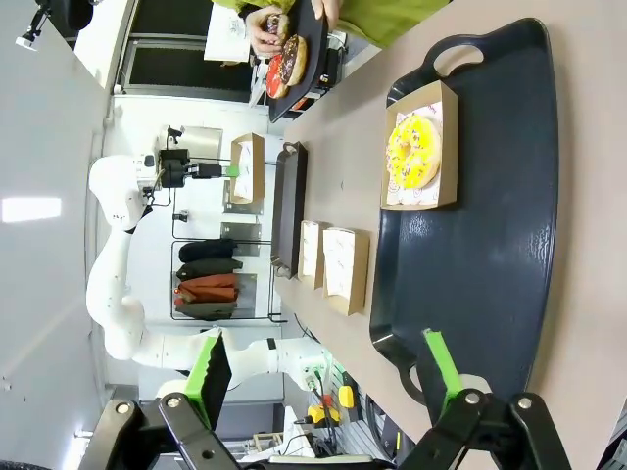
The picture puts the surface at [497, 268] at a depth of 32 centimetres.
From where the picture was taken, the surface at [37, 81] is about 187 centimetres away.
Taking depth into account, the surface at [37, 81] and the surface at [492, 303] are 301 centimetres apart.
